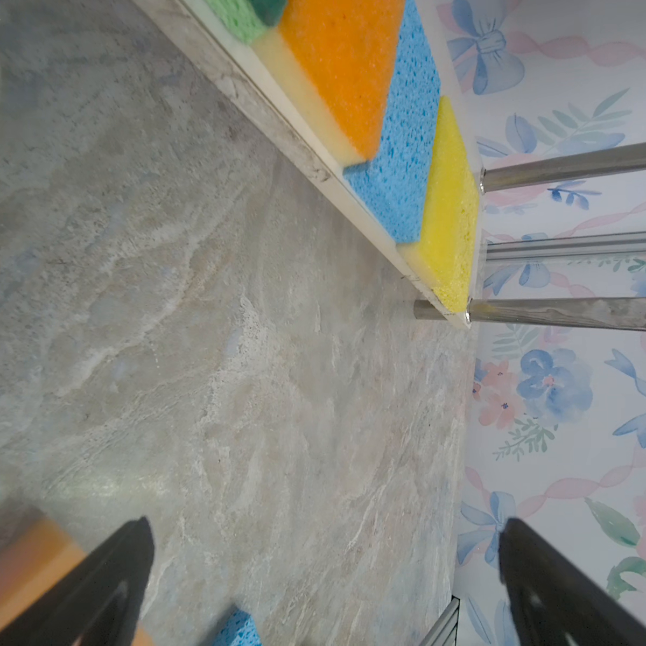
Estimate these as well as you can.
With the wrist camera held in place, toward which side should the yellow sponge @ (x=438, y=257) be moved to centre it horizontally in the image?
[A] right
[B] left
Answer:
B
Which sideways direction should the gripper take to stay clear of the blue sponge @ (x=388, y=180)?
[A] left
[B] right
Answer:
A
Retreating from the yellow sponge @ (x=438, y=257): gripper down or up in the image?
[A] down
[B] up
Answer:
A
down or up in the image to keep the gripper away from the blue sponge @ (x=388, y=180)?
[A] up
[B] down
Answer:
B
